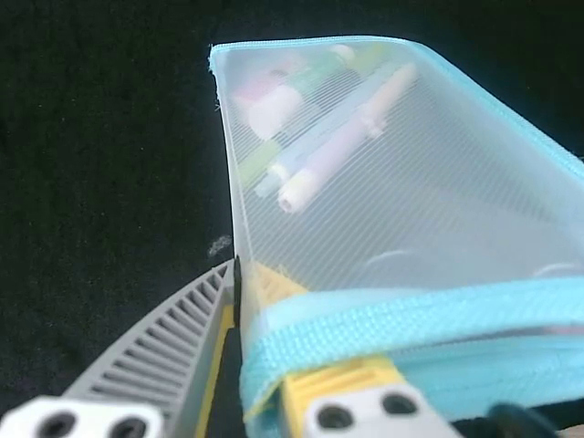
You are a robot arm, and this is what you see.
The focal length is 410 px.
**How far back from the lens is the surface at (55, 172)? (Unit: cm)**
Around 29.4 cm.

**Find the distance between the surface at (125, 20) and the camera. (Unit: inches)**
Around 11.9 in.

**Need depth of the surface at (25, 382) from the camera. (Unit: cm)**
Around 26.8 cm.

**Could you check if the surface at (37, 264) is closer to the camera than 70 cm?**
Yes.

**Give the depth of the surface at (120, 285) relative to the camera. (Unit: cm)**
Around 28.7 cm.

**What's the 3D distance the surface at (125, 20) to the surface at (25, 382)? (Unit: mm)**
Around 259 mm.

